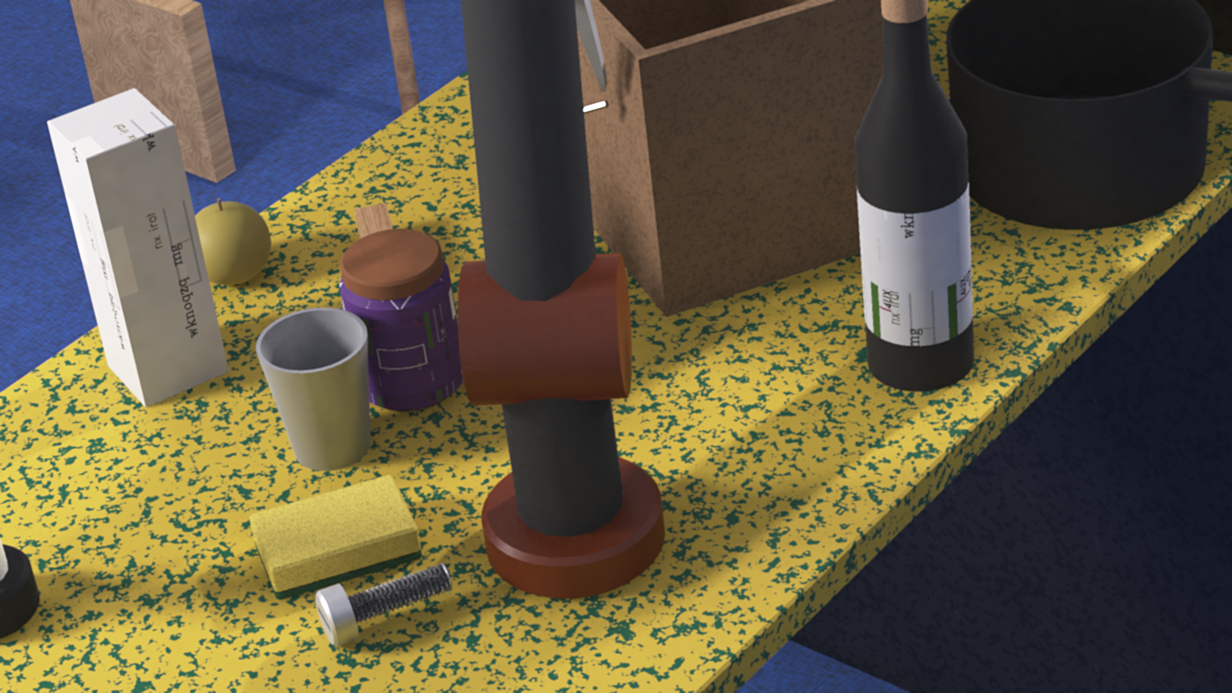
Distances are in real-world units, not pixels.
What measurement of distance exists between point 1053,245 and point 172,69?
2.060 m

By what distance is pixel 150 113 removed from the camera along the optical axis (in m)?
2.014

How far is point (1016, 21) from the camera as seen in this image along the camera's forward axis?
7.449ft

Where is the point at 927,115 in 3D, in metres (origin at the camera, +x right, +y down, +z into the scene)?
(0.207, -0.154, 1.907)

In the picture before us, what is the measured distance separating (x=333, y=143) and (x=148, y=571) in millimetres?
2201

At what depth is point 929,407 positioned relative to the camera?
200.5cm

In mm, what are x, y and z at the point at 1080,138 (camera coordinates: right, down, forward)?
(342, -153, 2116)

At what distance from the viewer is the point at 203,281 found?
2.074 m

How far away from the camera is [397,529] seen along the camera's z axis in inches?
75.15

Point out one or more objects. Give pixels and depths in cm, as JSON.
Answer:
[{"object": "jar", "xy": [404, 317], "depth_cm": 200.8}, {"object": "pot", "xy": [1084, 138], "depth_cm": 211.5}]

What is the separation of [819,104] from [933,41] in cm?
36.4

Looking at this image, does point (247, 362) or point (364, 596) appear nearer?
point (364, 596)

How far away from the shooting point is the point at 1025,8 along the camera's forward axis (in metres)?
2.267

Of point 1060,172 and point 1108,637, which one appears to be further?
point 1108,637

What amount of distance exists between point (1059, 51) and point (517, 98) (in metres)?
0.695

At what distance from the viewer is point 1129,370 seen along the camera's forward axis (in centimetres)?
260.7

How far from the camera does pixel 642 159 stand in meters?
2.060

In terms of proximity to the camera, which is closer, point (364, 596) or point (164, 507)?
point (364, 596)
